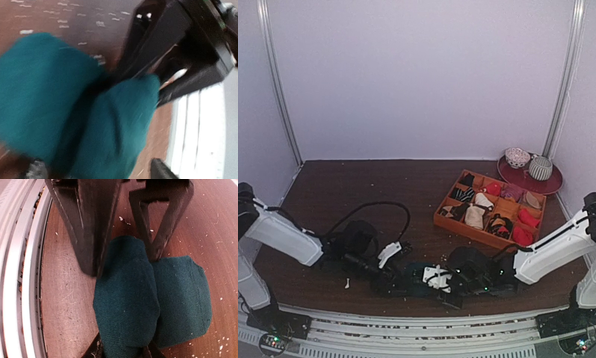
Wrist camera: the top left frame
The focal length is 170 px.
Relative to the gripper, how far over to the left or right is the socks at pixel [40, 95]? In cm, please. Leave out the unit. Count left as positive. +3.9
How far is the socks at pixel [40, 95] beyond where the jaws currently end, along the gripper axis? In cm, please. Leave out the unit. 3.4
